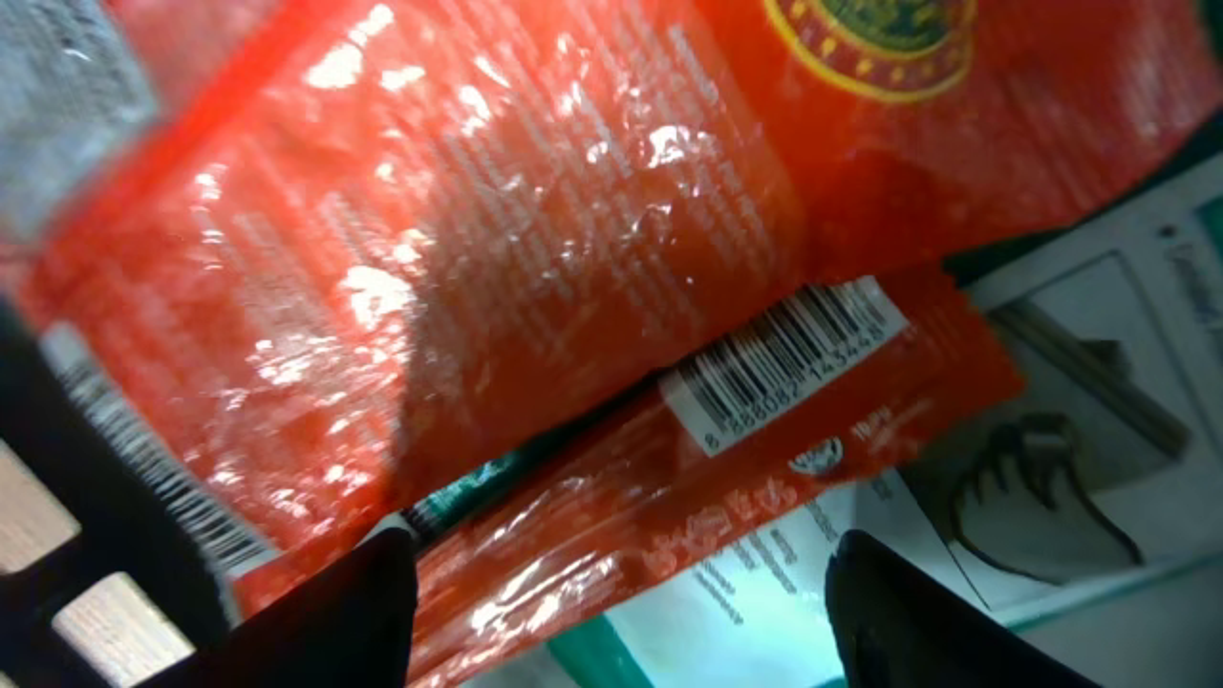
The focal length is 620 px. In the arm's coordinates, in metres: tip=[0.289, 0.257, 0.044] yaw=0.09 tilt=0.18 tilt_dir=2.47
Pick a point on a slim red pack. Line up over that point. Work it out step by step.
Slim red pack: pixel (652, 495)
Where the gripper would land: (610, 564)
Offset right in the picture ≈ 0.006 m
Offset up in the picture ≈ 0.013 m
Picture right, in the arm's axes = (cos(yaw), sin(yaw)) = (cos(0.09), sin(0.09)) = (0.996, 0.090)
Picture up, in the arm's axes = (-sin(yaw), cos(yaw)) = (-0.090, 0.996)
Move = offset right * picture right + offset up * picture up = 0.006 * (0.996, 0.090) + 0.013 * (-0.090, 0.996) = (0.005, 0.013) m
Target = tip + move = (0.289, 0.257) + (0.005, 0.013) = (0.294, 0.270) m
Length of the move = sqrt(0.005^2 + 0.013^2) = 0.014 m
Lined up to begin with (within 0.02 m)? 0.014 < 0.02, so yes
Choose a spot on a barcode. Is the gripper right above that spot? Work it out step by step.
Barcode: pixel (767, 365)
Where the gripper would land: (610, 564)
Offset right in the picture ≈ 0.020 m
Offset up in the picture ≈ 0.035 m
Picture right, in the arm's axes = (cos(yaw), sin(yaw)) = (cos(0.09), sin(0.09)) = (0.996, 0.090)
Picture up, in the arm's axes = (-sin(yaw), cos(yaw)) = (-0.090, 0.996)
Move = offset right * picture right + offset up * picture up = 0.020 * (0.996, 0.090) + 0.035 * (-0.090, 0.996) = (0.017, 0.037) m
Target = tip + move = (0.289, 0.257) + (0.017, 0.037) = (0.306, 0.294) m
Length of the move = sqrt(0.017^2 + 0.037^2) = 0.041 m
Lined up (within 0.02 m)? 0.041 >= 0.02, so no
